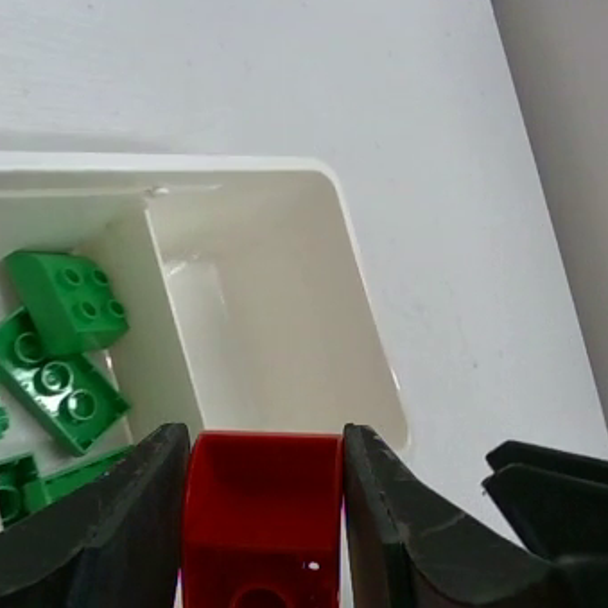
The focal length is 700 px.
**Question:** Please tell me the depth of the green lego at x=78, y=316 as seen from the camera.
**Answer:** 280 mm.

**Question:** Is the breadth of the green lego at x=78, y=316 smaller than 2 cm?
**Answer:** No.

